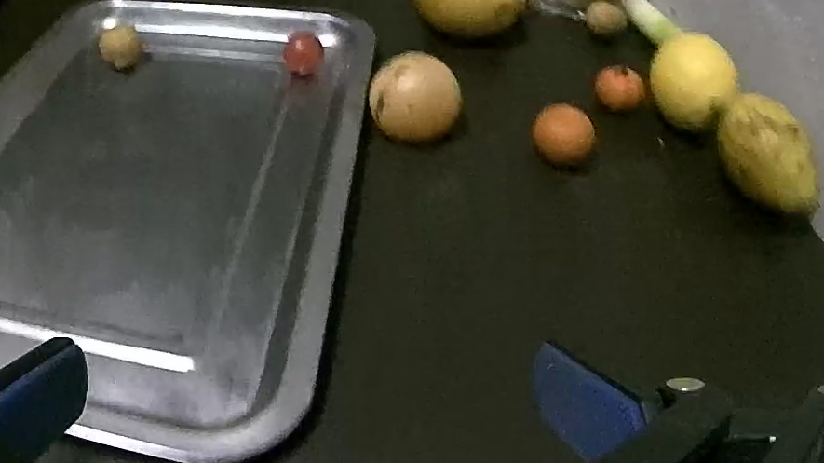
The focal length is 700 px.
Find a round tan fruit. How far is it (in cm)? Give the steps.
Location: (415, 97)
Edges: (369, 97), (462, 97)
Span in the image = 462 − 369 = 93 px
Physical span ≈ 4.8 cm
Depth = focal length × physical span ÷ span in the image = 700 × 4.8 ÷ 93 = 36.1 cm
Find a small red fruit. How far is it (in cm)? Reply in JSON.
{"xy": [303, 52], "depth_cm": 39.7}
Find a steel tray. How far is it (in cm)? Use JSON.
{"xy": [155, 401], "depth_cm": 24.3}
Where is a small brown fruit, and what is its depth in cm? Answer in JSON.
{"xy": [119, 46], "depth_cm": 39.9}
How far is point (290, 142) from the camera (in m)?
0.36
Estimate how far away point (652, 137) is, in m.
0.37
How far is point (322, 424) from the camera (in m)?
0.24
